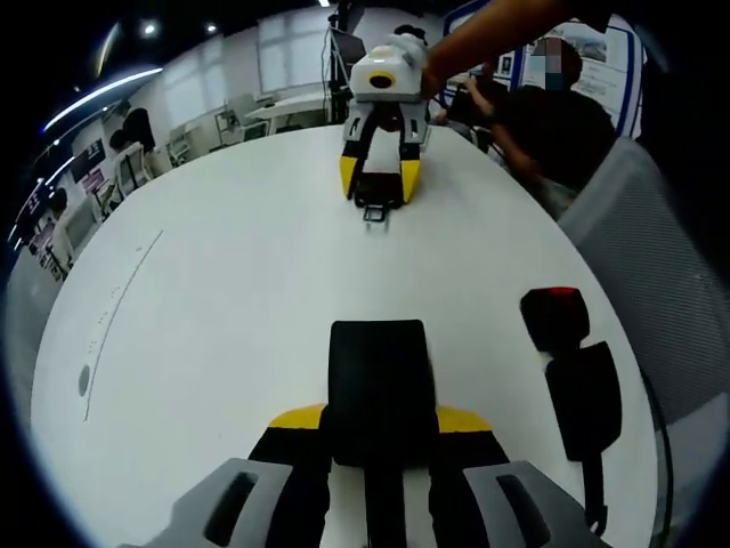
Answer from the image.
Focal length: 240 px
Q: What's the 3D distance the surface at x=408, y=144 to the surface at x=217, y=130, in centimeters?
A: That's roughly 469.8 cm.
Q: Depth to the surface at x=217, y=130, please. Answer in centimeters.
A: The surface at x=217, y=130 sits about 282.8 cm away.
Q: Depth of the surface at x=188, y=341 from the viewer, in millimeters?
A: I'd say 152 mm.
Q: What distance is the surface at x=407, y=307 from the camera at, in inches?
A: Looks like 6.9 in.
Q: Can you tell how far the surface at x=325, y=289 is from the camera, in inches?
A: Looks like 7.3 in.
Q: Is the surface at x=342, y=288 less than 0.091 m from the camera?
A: No
